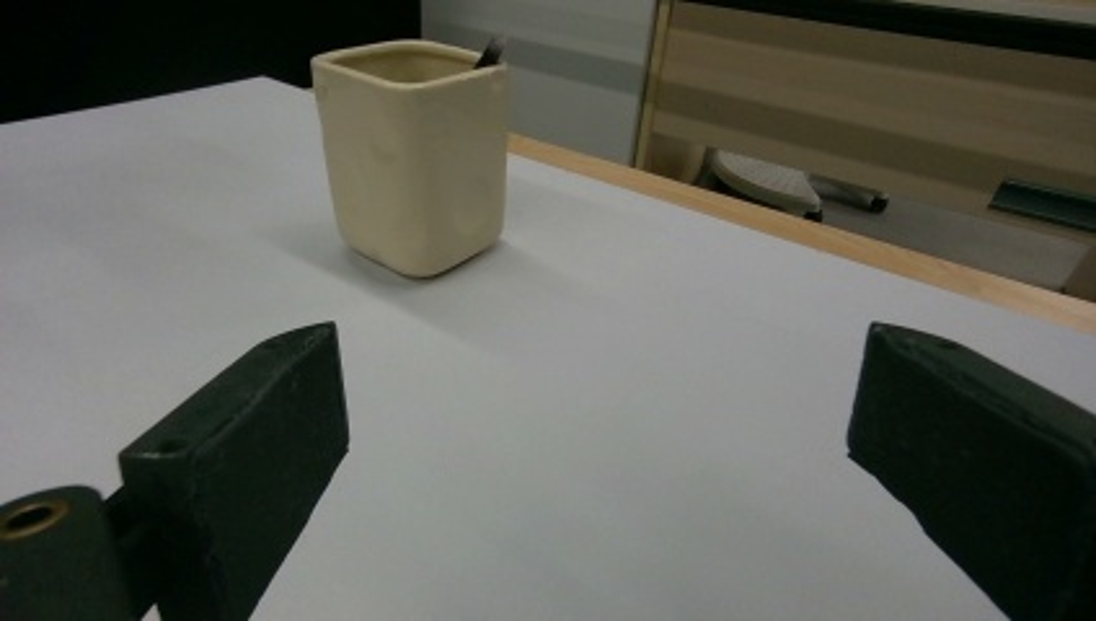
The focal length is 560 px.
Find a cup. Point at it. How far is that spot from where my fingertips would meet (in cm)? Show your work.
Where the fingertips would meet: at (591, 342), depth ~ 11.2 cm
Cup: at (412, 109), depth ~ 25.3 cm
Ahead = object depth - fingertip depth = 25.3 - 11.2 = 14.1 cm
Right of the fingertips ~ -6.9 cm
Down from the fingertips ~ -9.7 cm
Total distance = sqrt(ahead**2 + right**2 + down**2) = sqrt(14.1**2 + (-6.9)**2 + (-9.7)**2) = 18.5 cm
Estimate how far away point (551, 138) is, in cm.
162.8
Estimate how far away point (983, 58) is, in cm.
104.8
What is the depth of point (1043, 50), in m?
0.783
